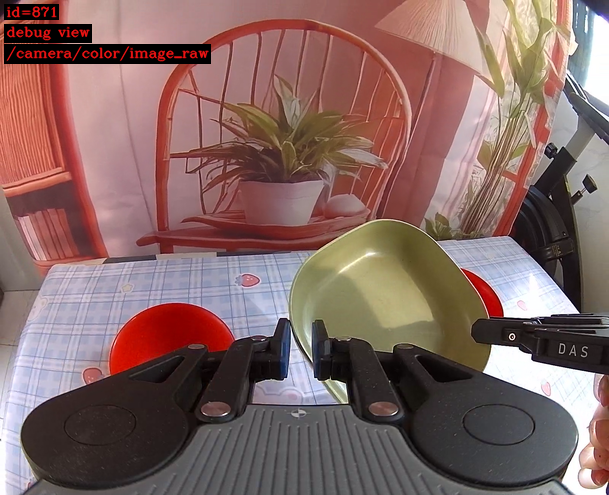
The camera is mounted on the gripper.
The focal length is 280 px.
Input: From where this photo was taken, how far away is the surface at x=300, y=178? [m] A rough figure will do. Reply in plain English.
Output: 0.43m or so.
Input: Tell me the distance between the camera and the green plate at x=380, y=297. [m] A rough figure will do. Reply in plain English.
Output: Somewhere near 0.20m.
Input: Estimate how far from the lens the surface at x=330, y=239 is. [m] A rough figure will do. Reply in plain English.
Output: It's 0.53m away.
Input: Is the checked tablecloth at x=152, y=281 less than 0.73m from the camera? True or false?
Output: true
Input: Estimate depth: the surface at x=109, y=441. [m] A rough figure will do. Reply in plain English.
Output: The depth is 0.04m.
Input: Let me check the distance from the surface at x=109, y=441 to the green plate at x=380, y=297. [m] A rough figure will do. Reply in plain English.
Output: Best guess: 0.19m.
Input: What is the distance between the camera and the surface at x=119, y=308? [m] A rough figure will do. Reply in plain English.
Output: About 0.29m.
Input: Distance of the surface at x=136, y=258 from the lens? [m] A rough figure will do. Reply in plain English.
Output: 0.37m.
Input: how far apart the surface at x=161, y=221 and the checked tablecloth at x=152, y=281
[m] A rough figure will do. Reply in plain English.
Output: Roughly 0.14m.
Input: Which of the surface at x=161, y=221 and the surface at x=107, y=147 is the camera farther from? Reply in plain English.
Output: The surface at x=161, y=221 is further away.
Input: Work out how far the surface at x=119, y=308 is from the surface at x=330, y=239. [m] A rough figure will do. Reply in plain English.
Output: About 0.38m, straight-line.
